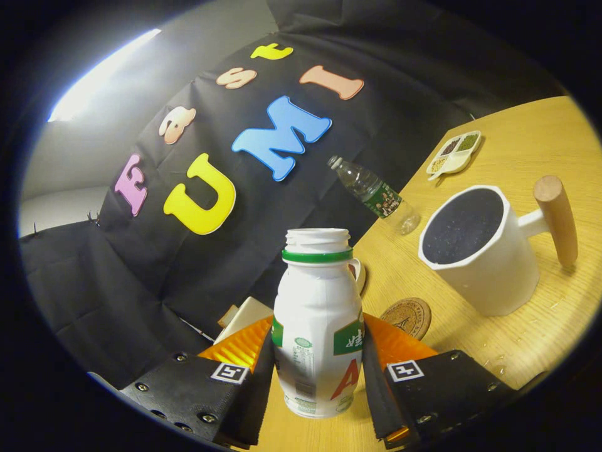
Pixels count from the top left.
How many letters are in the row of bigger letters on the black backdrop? Three.
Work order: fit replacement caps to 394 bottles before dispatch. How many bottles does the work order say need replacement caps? The work order says 394 bottles need replacement caps.
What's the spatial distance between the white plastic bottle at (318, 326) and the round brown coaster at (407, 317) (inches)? It's about 6.0 in.
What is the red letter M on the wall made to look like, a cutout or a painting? The M is blue, and it looks like a cutout.
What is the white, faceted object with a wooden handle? A mug.
